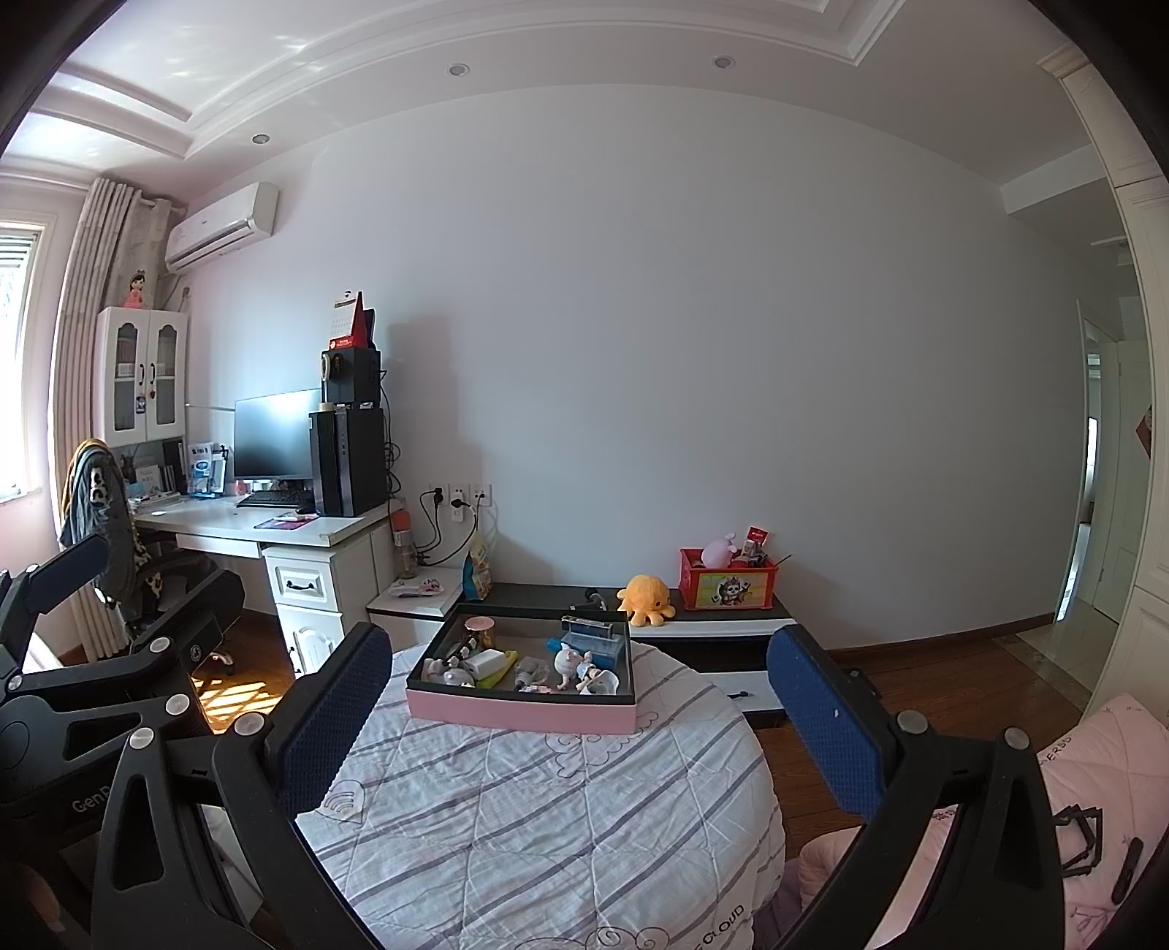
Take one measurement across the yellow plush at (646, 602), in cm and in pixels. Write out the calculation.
True size ≈ 18.9 cm
Endpoints: (628, 581), (664, 624)
Size in the image = √((664 - 628)² + (624 - 581)²) = 56 px
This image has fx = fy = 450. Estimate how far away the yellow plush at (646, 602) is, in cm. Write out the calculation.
Distance = focal length × true size / size in the image = 450 × 18.9 / 56 = 151.9 cm
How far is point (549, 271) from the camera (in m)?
1.578
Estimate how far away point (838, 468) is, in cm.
162.9
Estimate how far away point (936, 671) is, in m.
1.550
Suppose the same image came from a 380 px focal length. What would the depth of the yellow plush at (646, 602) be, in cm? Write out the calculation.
Distance = focal length × true size / size in the image = 380 × 18.9 / 56 = 128.2 cm
